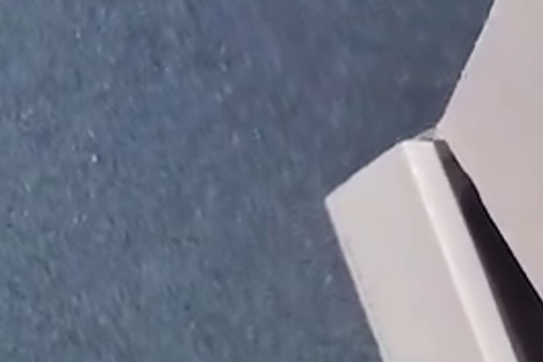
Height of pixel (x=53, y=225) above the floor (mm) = 0
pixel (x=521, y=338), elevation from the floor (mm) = 91
